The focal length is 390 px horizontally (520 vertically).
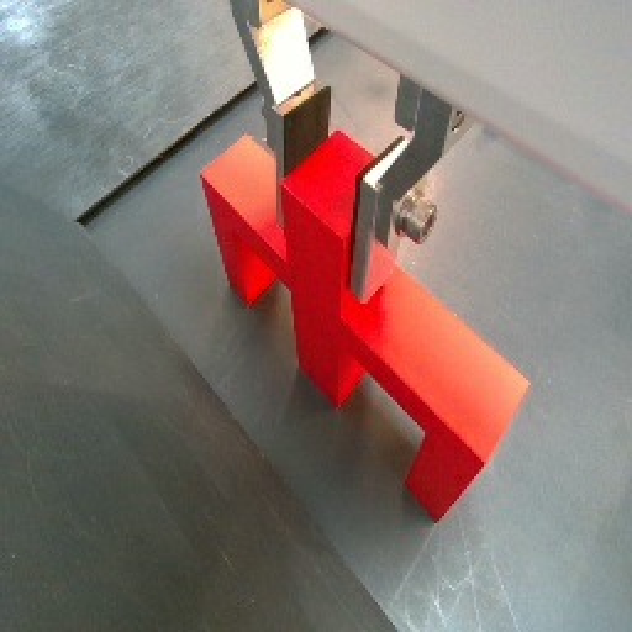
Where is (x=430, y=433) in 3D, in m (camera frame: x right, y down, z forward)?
(0.048, 0.034, 0.152)

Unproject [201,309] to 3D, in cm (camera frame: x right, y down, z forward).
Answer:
(-6.5, -0.4, 23.5)

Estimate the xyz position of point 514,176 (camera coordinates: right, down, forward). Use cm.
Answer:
(14.7, -7.6, 27.3)

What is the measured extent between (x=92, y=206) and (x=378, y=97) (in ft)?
0.75

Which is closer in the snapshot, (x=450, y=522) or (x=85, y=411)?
(x=85, y=411)

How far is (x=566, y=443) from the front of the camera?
0.629ft

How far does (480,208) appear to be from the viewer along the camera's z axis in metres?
0.26

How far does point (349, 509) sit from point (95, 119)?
253 millimetres

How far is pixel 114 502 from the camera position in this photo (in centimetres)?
12.4

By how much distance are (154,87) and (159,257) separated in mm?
103

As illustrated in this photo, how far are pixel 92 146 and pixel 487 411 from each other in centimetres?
27.3

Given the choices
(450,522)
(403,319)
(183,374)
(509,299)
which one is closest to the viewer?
(403,319)

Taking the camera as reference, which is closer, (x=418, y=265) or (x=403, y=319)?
(x=403, y=319)

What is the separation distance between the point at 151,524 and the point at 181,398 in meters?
0.06

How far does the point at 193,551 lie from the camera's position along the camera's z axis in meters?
0.13

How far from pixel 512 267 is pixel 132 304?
23.0 centimetres

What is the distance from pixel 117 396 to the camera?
0.522 feet

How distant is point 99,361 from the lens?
169 millimetres

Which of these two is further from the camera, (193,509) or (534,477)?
(534,477)

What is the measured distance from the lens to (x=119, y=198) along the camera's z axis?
0.28 meters

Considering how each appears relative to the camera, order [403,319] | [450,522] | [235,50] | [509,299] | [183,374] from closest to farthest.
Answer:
[403,319]
[450,522]
[183,374]
[509,299]
[235,50]

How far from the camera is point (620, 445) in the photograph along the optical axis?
0.625ft

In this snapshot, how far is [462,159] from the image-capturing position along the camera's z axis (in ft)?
0.93
